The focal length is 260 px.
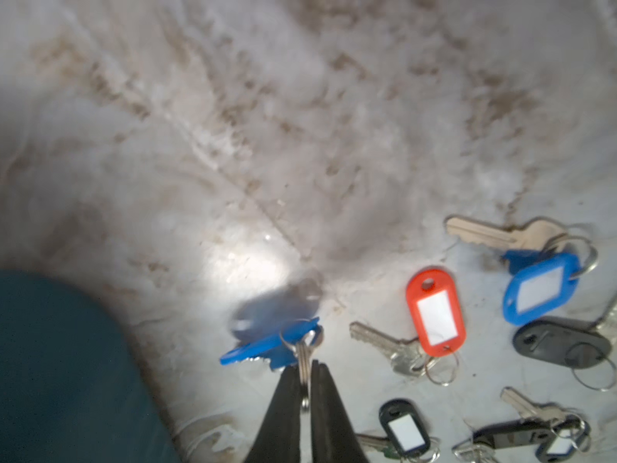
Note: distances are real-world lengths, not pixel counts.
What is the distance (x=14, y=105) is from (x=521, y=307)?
19.3 cm

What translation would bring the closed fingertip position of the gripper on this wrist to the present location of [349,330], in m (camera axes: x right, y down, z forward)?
(0.020, -0.005, 0.033)

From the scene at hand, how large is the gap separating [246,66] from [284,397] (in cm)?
9.4

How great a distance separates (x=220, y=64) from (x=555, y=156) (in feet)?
0.396

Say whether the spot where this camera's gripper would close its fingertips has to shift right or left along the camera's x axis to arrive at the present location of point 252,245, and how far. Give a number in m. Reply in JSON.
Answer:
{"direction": "left", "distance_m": 0.023}

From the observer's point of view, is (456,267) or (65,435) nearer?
(65,435)

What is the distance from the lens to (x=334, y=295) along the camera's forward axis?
0.119 meters

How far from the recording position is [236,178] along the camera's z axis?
95mm

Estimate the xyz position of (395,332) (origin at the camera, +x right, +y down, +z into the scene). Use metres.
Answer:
(0.043, 0.047, 0.130)

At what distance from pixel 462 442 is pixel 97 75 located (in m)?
0.261

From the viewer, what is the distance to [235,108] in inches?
3.37

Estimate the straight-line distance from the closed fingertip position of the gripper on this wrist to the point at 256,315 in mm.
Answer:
39

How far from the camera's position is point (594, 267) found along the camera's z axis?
117 millimetres

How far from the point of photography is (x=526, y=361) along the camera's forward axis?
5.61 inches

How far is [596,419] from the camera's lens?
6.60 inches

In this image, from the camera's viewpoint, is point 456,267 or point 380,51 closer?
point 380,51

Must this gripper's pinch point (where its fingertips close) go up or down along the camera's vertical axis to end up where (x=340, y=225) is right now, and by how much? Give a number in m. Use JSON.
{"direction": "up", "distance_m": 0.052}

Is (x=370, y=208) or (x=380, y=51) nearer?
(x=380, y=51)

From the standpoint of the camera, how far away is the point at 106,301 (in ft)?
0.383

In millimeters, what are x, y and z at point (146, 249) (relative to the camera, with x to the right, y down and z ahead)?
(-67, 7, 106)

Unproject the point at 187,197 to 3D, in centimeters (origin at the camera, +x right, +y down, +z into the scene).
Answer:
(-4.6, -1.2, 9.8)

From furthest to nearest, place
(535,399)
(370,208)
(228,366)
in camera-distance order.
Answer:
(535,399) > (228,366) > (370,208)

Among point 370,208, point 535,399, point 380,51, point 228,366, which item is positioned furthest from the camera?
point 535,399

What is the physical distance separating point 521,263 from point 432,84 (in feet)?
0.259

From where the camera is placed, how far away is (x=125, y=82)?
81 millimetres

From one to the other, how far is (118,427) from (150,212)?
82 mm

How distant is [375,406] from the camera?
0.509 ft
